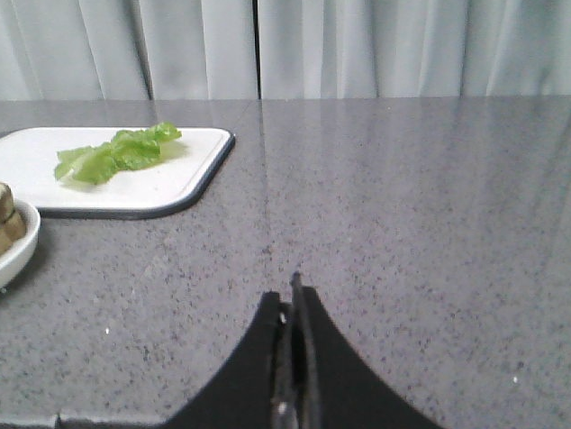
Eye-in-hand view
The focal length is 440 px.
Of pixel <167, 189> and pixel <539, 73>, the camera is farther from pixel <539, 73>.
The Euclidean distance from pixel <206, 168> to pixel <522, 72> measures 0.550 meters.
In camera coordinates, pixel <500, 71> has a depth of 0.710 meters.
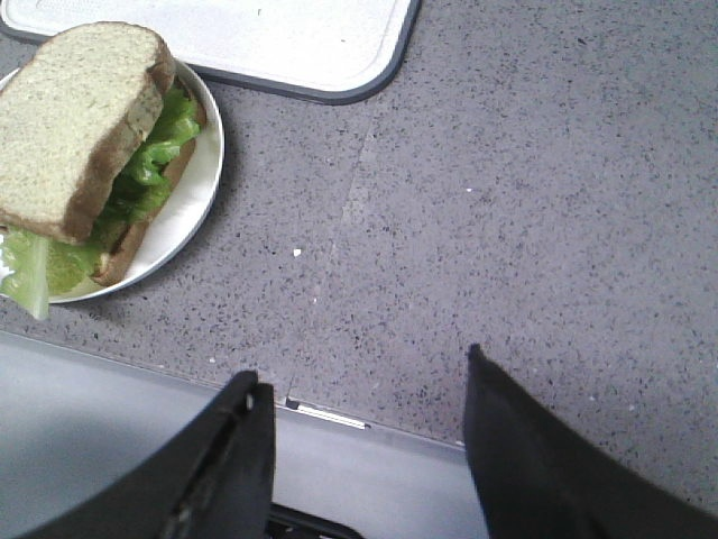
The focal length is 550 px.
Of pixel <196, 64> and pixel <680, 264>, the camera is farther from pixel <196, 64>.
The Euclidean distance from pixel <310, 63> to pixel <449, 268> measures 0.170 meters.
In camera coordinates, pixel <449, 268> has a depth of 0.325 meters.
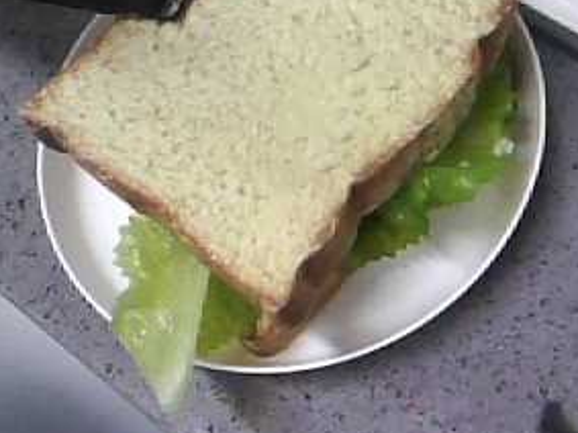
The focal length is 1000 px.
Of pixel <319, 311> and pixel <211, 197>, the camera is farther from pixel <319, 311>.
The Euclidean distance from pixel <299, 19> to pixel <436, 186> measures 0.068 meters.
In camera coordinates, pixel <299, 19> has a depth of 0.319 meters.
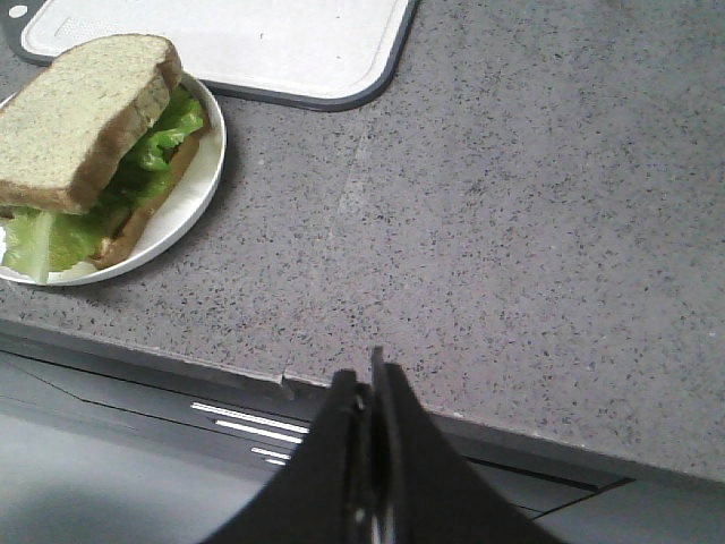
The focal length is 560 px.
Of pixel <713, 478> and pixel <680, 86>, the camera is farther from pixel <680, 86>.
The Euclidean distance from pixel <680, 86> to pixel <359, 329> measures 0.277 meters.
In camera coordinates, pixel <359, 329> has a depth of 0.317 meters.
